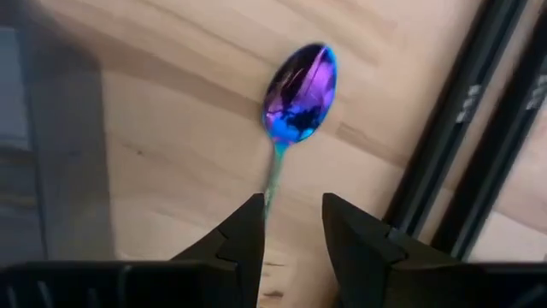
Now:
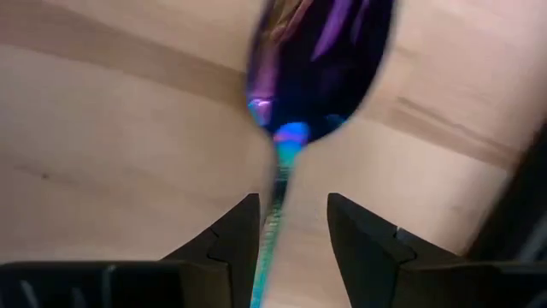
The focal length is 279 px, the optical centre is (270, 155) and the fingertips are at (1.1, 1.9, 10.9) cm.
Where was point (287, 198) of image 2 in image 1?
[279, 176]
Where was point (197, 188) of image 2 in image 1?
[226, 167]
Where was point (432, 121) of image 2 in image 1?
[359, 137]
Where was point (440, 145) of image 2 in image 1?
[364, 151]
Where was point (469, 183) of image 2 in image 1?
[382, 175]
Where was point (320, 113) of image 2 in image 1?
[302, 127]
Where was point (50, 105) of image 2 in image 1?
[149, 111]
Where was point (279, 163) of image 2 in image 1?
[275, 154]
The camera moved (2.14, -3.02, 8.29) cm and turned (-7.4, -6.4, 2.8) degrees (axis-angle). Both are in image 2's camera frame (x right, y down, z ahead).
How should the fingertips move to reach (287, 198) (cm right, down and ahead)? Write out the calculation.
Same point in image 1: (279, 176)
Lens distortion: small
With the camera's turn undone = (279, 176) rotated by (7.4, 6.4, -2.8) degrees = (311, 139)
Disparity in y = 139 − 198 = -59 px
Pixels from centre = 139 − 155 = -16 px
Depth = (focal length × move down − pixels from centre × move ahead) ÷ disparity = (279 × (-3.02) − (-16) × 8.29) ÷ (-59) = (-842.58 − (-132.64)) ÷ (-59) = -709.94 ÷ (-59) = 12.0 cm
Right of the camera = (x − centre x) × depth ÷ focal length = (287 − 270) × 12.0 ÷ 279 = 0.7 cm
Down from the camera = (y − centre y) × depth ÷ focal length = (198 − 155) × 12.0 ÷ 279 = 1.8 cm
Offset = (right, down, depth) − fingertips = (0.7, 1.8, 12.0) − (1.1, 1.9, 10.9) = (-0.4, -0.1, 1.1) cm
If I closed now, would that point be between the fingertips? maybe
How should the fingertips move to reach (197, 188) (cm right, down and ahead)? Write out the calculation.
Same point in image 1: (226, 167)
Lens distortion: small
With the camera's turn undone = (226, 167) rotated by (7.4, 6.4, -2.8) degrees = (257, 132)
Disparity in x = 257 − 197 = 60 px
Pixels from centre = 257 − 270 = -13 px
Depth = (focal length × move right − pixels from centre × move ahead) ÷ disparity = (279 × 2.14 − (-13) × 8.29) ÷ 60 = (597.06 − (-107.77)) ÷ 60 = 704.83 ÷ 60 = 11.7 cm
Right of the camera = (x − centre x) × depth ÷ focal length = (197 − 270) × 11.7 ÷ 279 = -3.1 cm
Down from the camera = (y − centre y) × depth ÷ focal length = (188 − 155) × 11.7 ÷ 279 = 1.4 cm
Offset = (right, down, depth) − fingertips = (-3.1, 1.4, 11.7) − (1.1, 1.9, 10.9) = (-4.2, -0.5, 0.8) cm
If I closed now, would that point be between the fingertips? maybe
